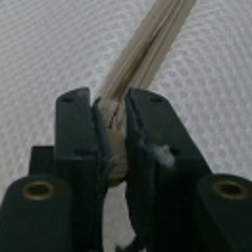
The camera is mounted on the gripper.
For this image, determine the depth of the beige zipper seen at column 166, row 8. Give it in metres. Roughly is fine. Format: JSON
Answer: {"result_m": 0.20}
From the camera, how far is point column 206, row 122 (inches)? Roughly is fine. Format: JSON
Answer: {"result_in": 7}
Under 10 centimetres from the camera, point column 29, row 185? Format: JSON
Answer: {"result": true}
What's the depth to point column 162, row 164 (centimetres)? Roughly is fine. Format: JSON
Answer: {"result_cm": 8}
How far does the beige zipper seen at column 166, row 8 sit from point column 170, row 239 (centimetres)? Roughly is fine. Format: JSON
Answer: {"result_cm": 15}
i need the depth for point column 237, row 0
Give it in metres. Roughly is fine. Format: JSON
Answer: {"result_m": 0.21}
